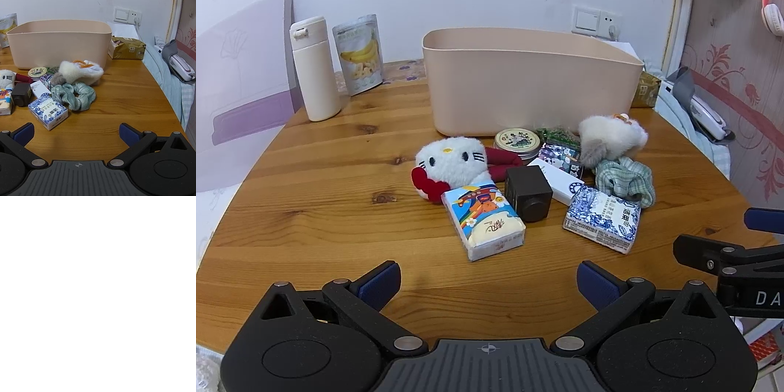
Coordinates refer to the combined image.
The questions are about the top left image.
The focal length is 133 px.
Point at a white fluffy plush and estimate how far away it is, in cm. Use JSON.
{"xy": [81, 72], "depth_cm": 25.8}
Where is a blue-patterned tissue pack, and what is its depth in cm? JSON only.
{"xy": [48, 110], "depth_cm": 22.5}
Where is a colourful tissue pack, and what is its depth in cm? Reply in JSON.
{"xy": [0, 101], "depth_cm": 23.6}
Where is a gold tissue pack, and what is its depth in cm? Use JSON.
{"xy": [128, 48], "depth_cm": 42.3}
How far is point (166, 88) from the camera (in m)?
0.452
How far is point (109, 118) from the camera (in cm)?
24.7
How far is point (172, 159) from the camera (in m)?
0.051
